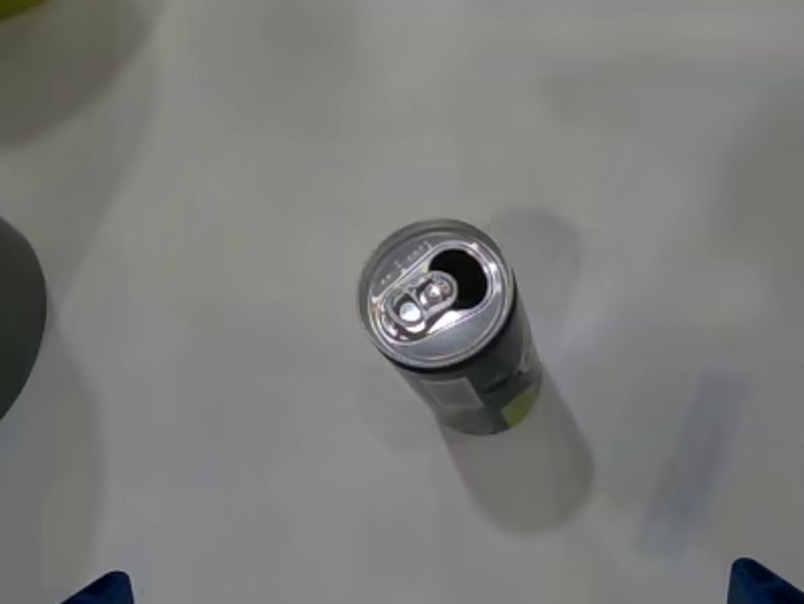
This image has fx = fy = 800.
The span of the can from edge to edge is 1.9 in.
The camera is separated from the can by 10.1 in.
